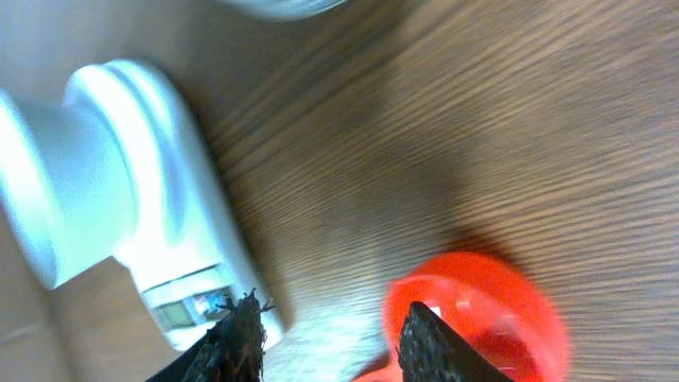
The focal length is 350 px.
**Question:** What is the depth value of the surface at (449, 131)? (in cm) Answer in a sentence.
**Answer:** From the viewpoint of this photo, the surface at (449, 131) is 12.7 centimetres away.

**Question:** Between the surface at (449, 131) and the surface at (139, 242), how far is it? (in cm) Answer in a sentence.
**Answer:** The distance separating the surface at (139, 242) and the surface at (449, 131) is roughly 21.1 centimetres.

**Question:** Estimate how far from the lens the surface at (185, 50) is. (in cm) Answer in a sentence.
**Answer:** The distance between the lens and the surface at (185, 50) is 21.8 centimetres.

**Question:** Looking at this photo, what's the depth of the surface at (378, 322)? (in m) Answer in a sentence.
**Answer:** The surface at (378, 322) sits 0.171 metres from the camera.

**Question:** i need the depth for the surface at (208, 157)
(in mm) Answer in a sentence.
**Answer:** In camera coordinates, the surface at (208, 157) has a depth of 223 millimetres.

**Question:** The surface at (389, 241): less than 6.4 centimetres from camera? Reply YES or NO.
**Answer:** NO.

